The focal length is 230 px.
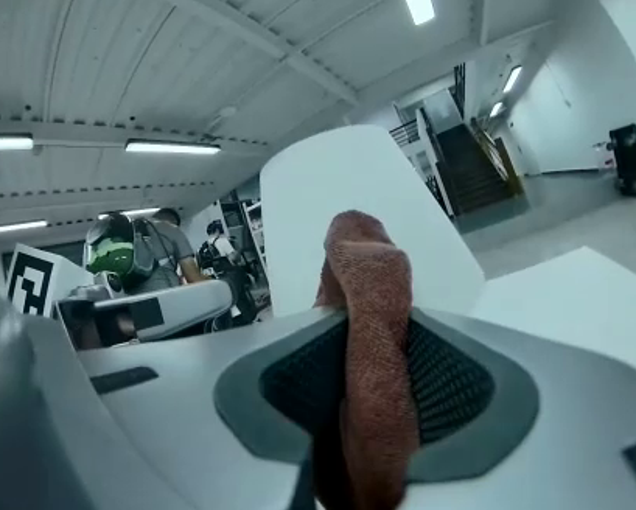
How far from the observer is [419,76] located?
2.416 m

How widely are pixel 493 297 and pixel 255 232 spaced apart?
4.207 m

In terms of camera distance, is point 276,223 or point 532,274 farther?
point 532,274

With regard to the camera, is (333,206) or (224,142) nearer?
(333,206)

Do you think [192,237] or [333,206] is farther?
[192,237]

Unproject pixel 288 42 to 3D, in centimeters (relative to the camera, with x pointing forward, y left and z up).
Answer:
(176.6, 42.0, 203.2)

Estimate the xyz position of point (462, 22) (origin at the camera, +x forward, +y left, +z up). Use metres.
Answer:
(1.541, -1.598, 2.724)

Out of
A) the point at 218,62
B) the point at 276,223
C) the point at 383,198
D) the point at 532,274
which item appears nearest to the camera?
the point at 383,198

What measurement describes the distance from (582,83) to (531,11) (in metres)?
1.230

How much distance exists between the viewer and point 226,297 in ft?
0.675

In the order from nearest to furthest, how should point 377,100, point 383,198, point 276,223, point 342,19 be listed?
point 383,198 < point 276,223 < point 342,19 < point 377,100

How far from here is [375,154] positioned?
0.179 meters

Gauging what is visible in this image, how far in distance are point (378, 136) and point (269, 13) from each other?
2.275m

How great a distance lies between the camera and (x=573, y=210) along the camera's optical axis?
189.5 centimetres

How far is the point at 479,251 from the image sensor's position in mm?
2676

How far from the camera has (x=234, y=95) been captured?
8.066 feet

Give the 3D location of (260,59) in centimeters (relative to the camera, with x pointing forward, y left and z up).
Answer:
(195.7, 72.4, 195.7)

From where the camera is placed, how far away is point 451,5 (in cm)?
129.7

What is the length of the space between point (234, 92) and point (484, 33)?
3.214 m

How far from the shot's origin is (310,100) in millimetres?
2992

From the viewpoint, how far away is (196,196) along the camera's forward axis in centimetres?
515.8

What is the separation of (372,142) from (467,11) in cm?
321.9

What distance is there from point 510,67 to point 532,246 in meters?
3.501
